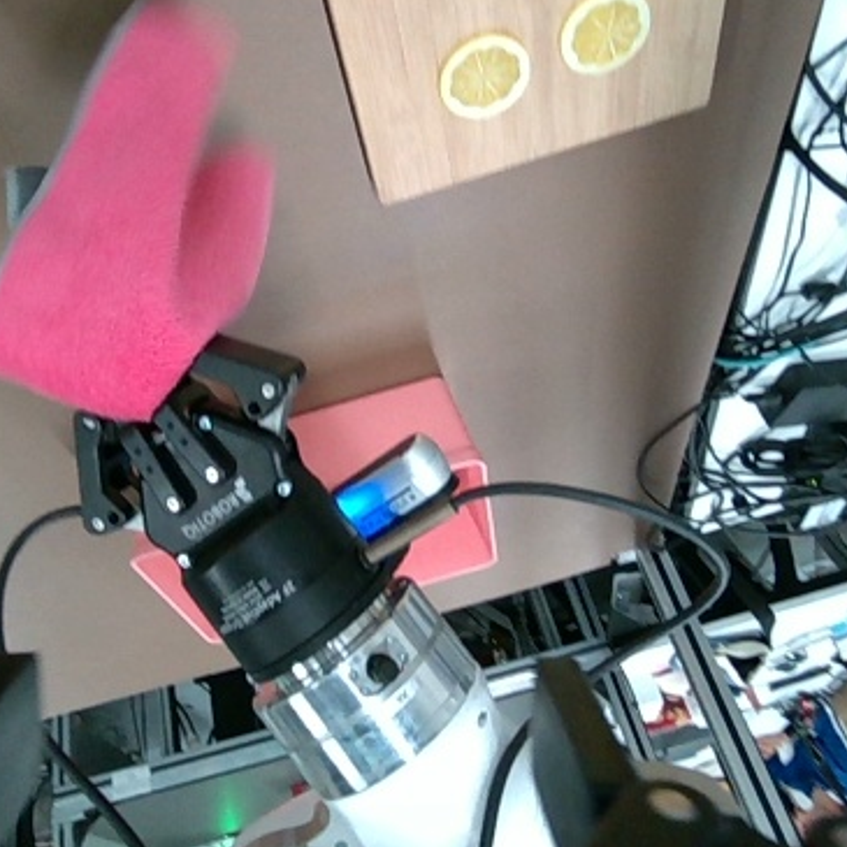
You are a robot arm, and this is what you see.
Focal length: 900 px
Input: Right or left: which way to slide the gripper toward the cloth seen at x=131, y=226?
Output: left
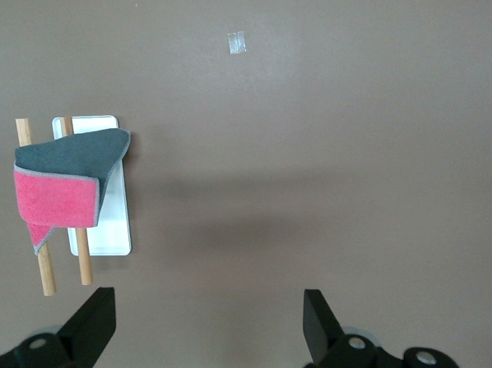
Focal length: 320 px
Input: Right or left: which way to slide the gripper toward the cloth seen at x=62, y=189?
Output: left
